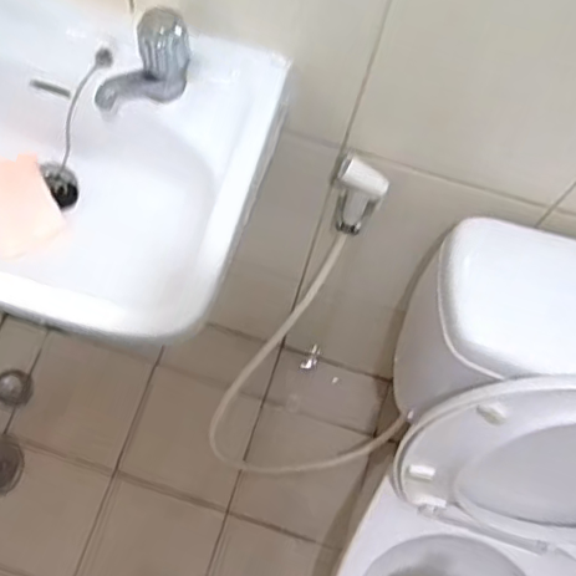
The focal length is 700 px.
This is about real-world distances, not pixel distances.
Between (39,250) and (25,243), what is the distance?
0.02m

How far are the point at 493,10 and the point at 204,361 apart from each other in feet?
3.15

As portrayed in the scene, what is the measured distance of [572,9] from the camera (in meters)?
0.63

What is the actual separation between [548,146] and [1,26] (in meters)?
0.57

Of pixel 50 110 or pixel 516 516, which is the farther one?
pixel 516 516

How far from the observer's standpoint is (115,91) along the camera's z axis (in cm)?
69.7

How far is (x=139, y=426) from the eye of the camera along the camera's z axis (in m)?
1.41

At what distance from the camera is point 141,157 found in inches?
33.33

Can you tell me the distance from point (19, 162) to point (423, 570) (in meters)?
0.94

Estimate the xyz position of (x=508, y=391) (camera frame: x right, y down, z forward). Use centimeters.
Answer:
(23.2, 11.2, 76.6)

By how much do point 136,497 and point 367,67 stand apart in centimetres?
97.0

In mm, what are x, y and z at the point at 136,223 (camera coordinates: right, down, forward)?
(-189, -79, 863)

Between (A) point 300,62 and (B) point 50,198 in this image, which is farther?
(B) point 50,198

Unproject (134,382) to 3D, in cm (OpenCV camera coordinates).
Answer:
(-32.8, 20.2, 145.6)

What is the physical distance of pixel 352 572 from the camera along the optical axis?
1.00 m

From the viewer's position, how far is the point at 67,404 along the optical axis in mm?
1417

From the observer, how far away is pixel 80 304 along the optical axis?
2.816 feet

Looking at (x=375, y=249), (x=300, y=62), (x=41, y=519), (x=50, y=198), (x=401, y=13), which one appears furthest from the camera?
(x=41, y=519)

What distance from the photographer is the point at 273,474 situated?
1.39 meters

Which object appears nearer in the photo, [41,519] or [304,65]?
[304,65]

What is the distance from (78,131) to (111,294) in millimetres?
198

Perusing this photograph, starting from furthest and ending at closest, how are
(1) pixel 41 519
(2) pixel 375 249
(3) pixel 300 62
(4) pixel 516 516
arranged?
(1) pixel 41 519, (2) pixel 375 249, (4) pixel 516 516, (3) pixel 300 62

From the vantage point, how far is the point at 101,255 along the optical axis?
0.86 meters
